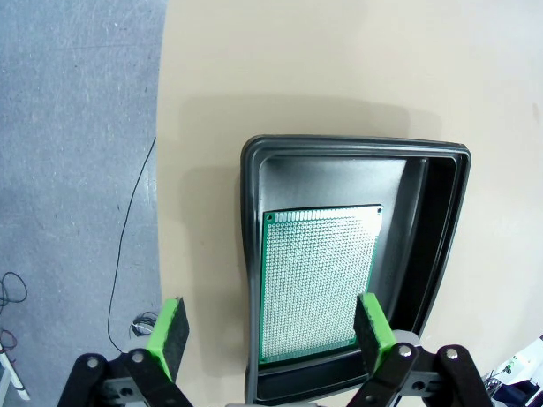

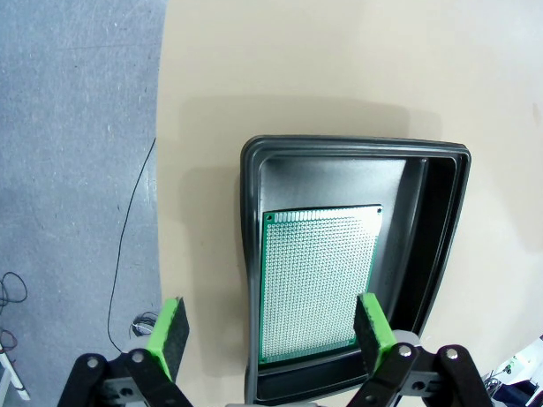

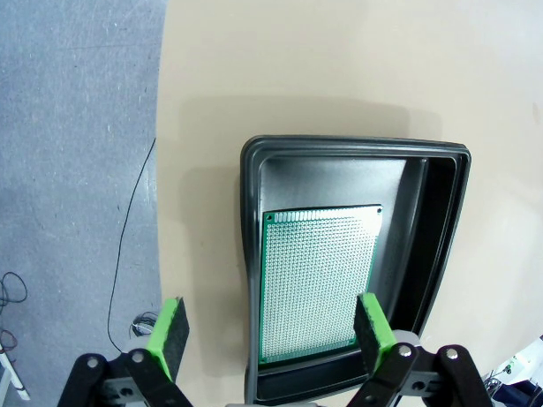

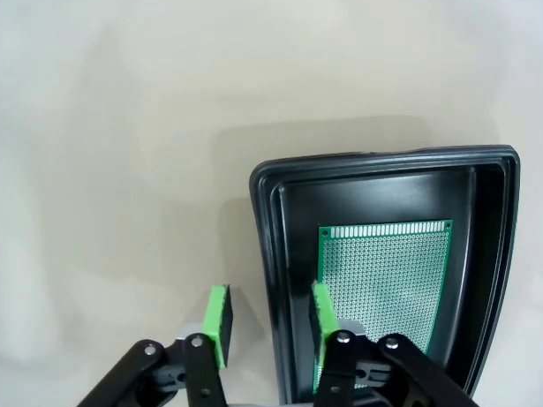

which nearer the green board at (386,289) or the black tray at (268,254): black tray
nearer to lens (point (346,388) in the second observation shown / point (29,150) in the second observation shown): point (346,388) in the second observation shown
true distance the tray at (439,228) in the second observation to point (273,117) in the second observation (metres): 0.127
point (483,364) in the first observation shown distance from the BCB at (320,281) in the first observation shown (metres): 0.389
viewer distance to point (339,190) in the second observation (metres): 0.186
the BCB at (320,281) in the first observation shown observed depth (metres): 0.205
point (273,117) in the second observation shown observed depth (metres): 0.161
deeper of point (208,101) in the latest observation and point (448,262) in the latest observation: point (448,262) in the latest observation
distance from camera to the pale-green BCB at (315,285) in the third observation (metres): 0.206
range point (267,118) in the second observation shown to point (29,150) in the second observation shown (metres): 1.060
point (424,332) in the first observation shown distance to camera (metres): 0.269
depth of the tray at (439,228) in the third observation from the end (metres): 0.187
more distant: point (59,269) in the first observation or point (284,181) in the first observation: point (59,269) in the first observation
